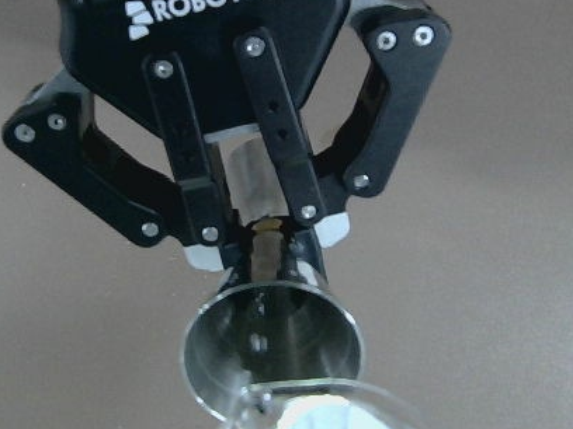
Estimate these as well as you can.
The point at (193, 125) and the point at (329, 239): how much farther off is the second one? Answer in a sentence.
The depth gap between the point at (193, 125) and the farther point at (329, 239) is 30 mm.

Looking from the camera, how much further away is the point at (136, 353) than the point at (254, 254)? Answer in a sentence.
The extra depth of the point at (136, 353) over the point at (254, 254) is 195 mm.

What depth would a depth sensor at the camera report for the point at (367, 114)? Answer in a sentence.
Looking through the camera, the point at (367, 114) is about 194 mm away.

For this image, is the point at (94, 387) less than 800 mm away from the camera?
Yes

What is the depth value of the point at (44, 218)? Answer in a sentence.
From the viewpoint of this photo, the point at (44, 218) is 369 mm away.

